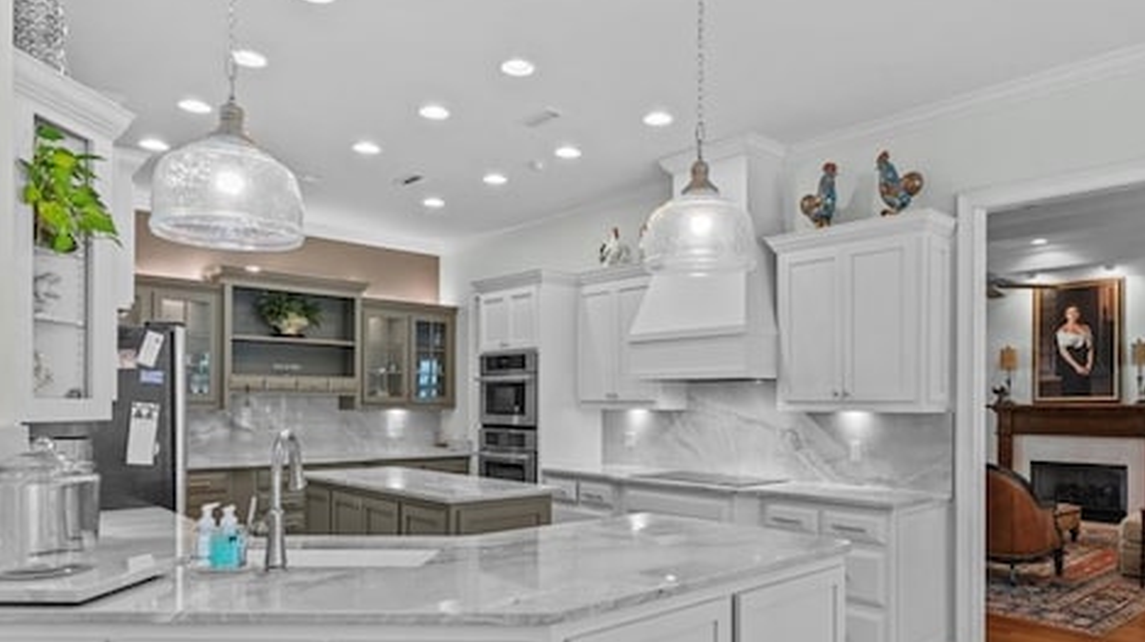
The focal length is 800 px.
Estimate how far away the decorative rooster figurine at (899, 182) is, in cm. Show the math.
Edges: (885, 149), (885, 215)
Real span ≈ 35.1 cm
Apparent span = 215 - 149 = 66 px
Depth = focal length · real span / apparent span = 800 · 35.1 / 66 = 425.5 cm
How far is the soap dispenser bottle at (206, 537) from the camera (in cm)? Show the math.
Edges: (213, 502), (199, 565)
Real span ≈ 17.4 cm
Apparent span = √((213 - 199)² + (565 - 502)²) = 65 px
Depth = focal length · real span / apparent span = 800 · 17.4 / 65 = 214.2 cm
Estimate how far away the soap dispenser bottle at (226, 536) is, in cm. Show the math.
Edges: (226, 504), (226, 569)
Real span ≈ 16.9 cm
Apparent span = 569 - 504 = 65 px
Depth = focal length · real span / apparent span = 800 · 16.9 / 65 = 208.0 cm
